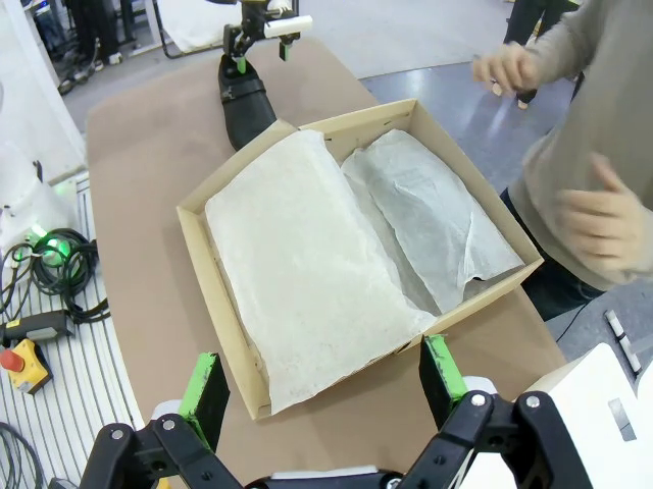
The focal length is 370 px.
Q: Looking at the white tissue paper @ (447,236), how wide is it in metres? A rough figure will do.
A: 0.13 metres
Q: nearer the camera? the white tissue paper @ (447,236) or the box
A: the white tissue paper
